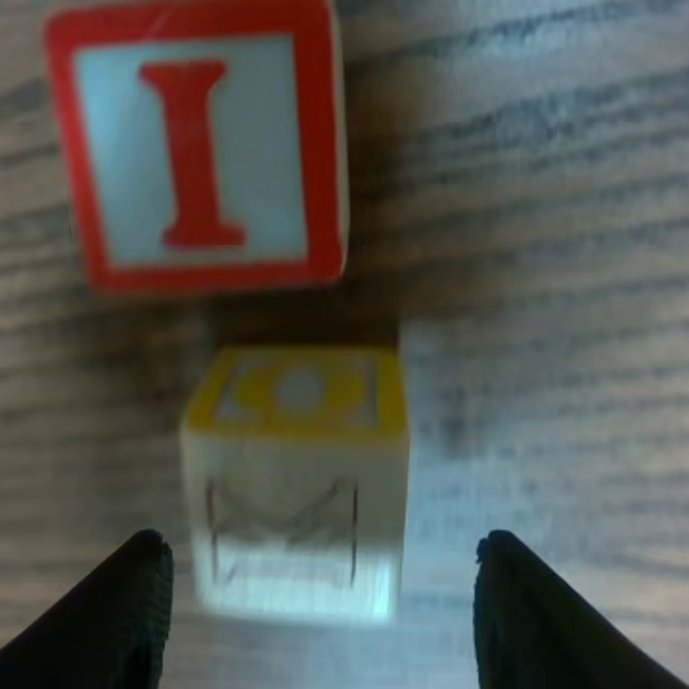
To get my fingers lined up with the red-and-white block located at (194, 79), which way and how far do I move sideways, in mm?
11 mm left
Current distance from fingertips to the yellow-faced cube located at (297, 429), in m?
0.028 m
